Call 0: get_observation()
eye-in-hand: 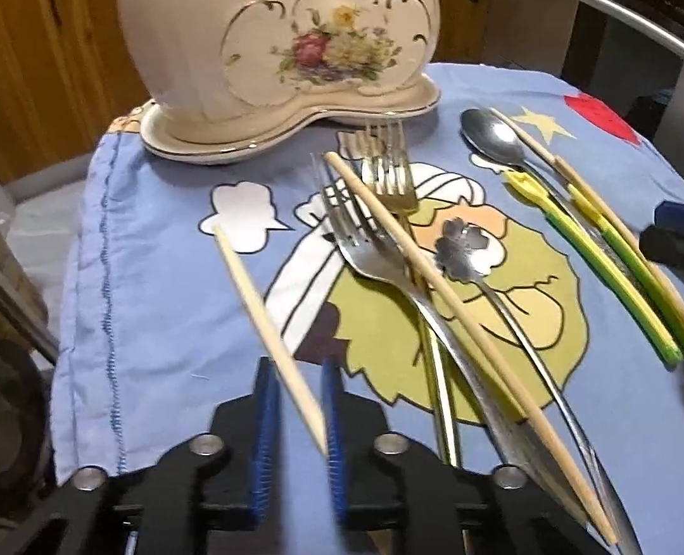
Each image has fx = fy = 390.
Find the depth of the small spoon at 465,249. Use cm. 16.5 centimeters
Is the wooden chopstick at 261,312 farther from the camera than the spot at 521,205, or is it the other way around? The spot at 521,205
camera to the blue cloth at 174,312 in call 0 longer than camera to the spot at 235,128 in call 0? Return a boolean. False
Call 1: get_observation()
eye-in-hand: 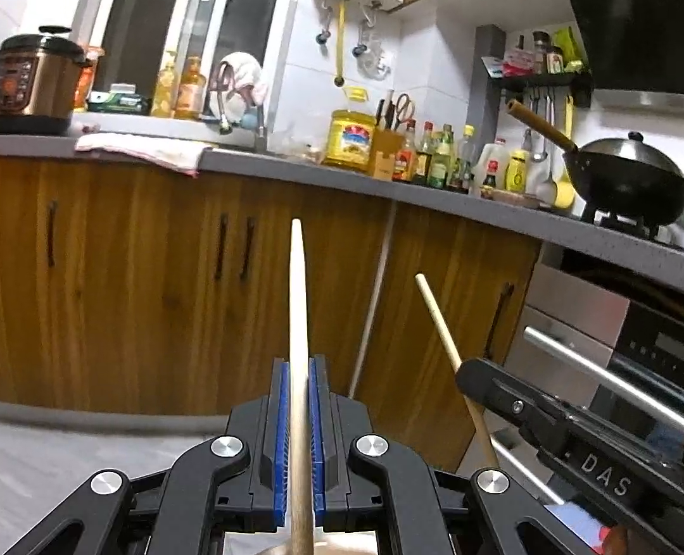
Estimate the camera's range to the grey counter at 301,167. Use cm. 87.4 centimeters
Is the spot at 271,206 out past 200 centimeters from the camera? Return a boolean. False
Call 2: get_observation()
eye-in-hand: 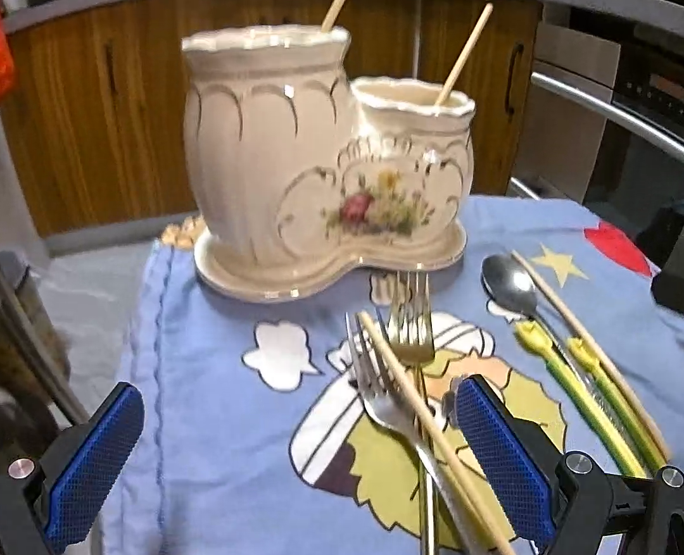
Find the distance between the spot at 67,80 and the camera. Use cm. 73.1 centimeters
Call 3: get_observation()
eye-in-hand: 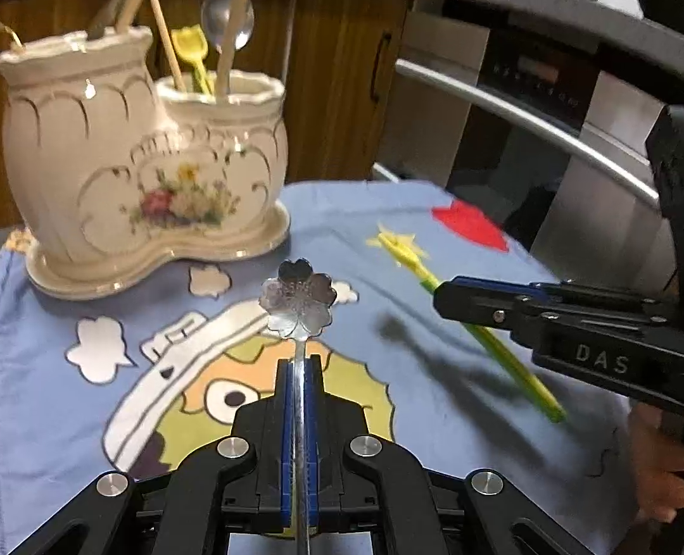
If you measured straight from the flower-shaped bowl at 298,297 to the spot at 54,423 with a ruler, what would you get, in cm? 13.6 centimeters
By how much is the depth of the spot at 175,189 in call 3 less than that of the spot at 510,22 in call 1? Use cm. 96.8 centimeters
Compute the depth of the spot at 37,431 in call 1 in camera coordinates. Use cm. 78.2 centimeters
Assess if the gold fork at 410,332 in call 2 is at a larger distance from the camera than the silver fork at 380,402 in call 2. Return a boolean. True
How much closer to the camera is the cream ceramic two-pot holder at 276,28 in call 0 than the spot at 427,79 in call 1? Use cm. 115.6 centimeters
